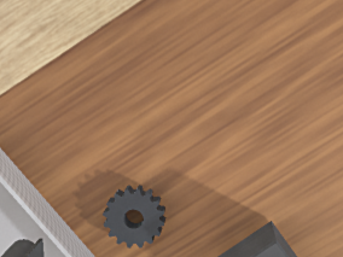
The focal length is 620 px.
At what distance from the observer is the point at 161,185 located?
396 mm

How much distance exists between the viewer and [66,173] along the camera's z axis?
400mm

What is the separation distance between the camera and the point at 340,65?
0.375 m

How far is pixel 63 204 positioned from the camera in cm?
40.3

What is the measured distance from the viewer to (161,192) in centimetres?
39.7

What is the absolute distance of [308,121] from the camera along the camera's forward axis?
382 millimetres

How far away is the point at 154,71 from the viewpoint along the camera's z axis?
1.262 ft

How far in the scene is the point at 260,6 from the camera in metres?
0.373

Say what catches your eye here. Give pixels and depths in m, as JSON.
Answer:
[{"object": "gear", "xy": [131, 228], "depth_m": 0.390}]
